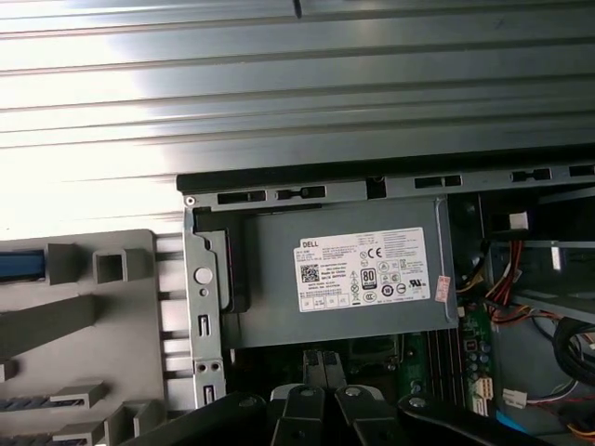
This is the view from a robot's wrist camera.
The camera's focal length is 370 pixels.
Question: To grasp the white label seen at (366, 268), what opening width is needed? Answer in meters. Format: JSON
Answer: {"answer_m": 0.042}

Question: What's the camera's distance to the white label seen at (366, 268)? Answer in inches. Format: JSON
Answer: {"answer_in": 8.5}

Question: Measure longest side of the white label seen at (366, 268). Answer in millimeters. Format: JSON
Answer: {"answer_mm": 77}

